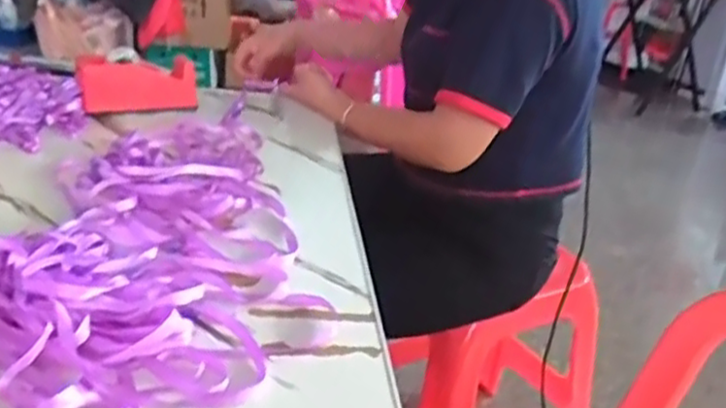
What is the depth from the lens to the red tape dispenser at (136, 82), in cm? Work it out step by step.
Opposite edges: (78, 84), (196, 84)
True size across the view: about 15.6 cm
Size in pixels = 196 - 78 = 118 px
Focal length: about 720 px
Depth = focal length * true size / size in pixels = 720 * 15.6 / 118 = 95.2 cm
